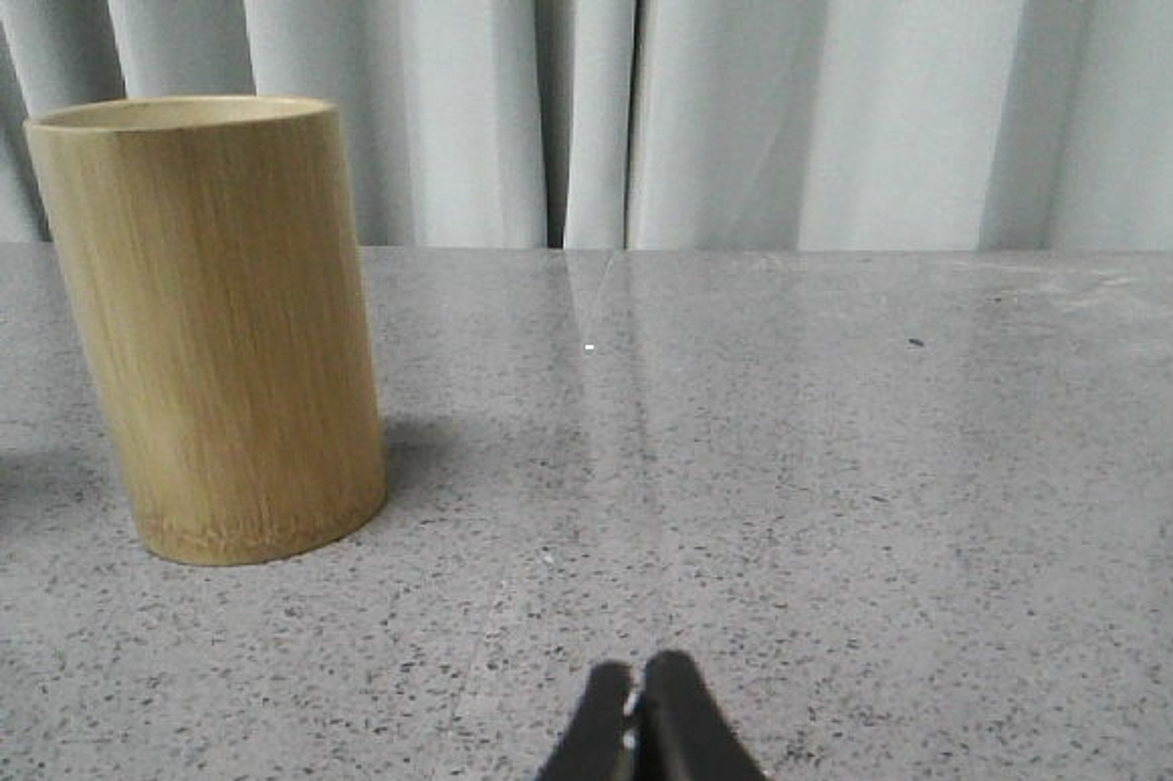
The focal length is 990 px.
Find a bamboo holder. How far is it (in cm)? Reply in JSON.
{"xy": [212, 325], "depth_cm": 27.0}
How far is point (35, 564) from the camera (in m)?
0.306
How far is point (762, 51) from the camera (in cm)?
63.4
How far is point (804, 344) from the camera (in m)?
0.494
